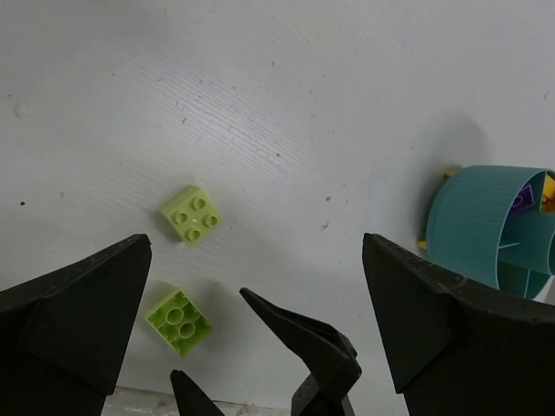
Turned a quarter turn clockwise, would the lime green lego located at 178,321 sit above the purple lego located at 524,201 in the picture? yes
Working leftmost-first in the camera view, which should be grasped before the other, the purple lego located at 524,201 or the lime green lego located at 178,321? the lime green lego
After applying np.flipud to the image, which would appear higher, the lime green lego located at 178,321 or the purple lego located at 524,201? the lime green lego
